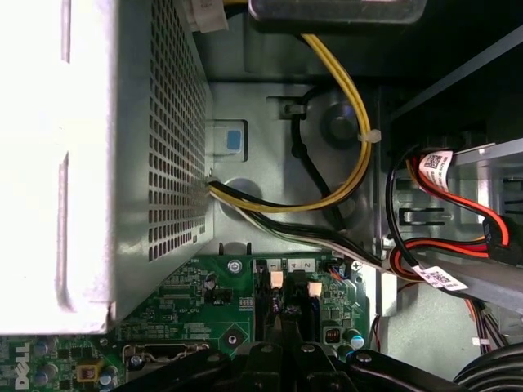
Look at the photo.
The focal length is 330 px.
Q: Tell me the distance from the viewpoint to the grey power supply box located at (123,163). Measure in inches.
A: About 2.2 inches.
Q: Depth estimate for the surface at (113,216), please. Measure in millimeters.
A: About 51 millimeters.
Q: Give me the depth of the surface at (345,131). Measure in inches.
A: The camera is 8.2 inches from the surface at (345,131).
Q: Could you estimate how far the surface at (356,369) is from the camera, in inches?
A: I'd estimate 3.8 inches.
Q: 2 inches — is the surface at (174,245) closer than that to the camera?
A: No.
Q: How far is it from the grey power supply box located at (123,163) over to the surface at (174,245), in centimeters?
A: I'd say 4.4 centimeters.
